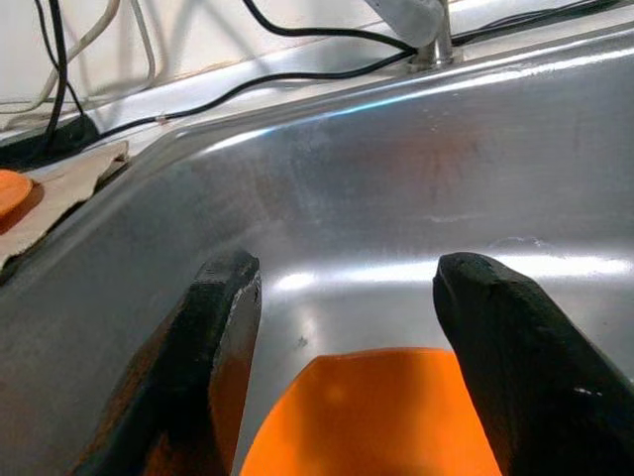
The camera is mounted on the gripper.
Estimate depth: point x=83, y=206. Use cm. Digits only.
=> 28.7
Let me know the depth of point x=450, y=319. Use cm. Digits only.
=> 9.4
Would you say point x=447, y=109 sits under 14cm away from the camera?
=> No
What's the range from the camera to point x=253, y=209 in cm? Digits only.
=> 36.7
